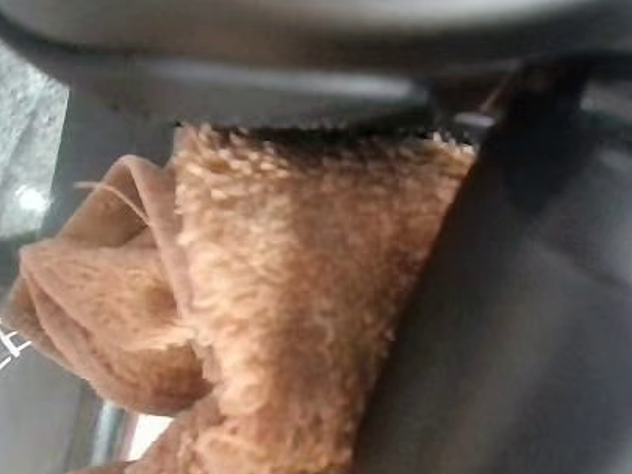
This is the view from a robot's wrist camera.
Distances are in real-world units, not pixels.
<question>Pixel (x=423, y=319) from pixel (x=593, y=330), distance?</question>
<answer>20 mm</answer>
<question>Could you estimate how far pixel (x=593, y=330) is from the camera?</question>
<answer>Its depth is about 48 mm.</answer>
<question>distance between pixel (x=399, y=94) and pixel (x=538, y=332)?</question>
<answer>They're about 32 mm apart.</answer>
<question>Pixel (x=399, y=94): more than 30 mm from the lens or not? True or false?</question>
<answer>True</answer>
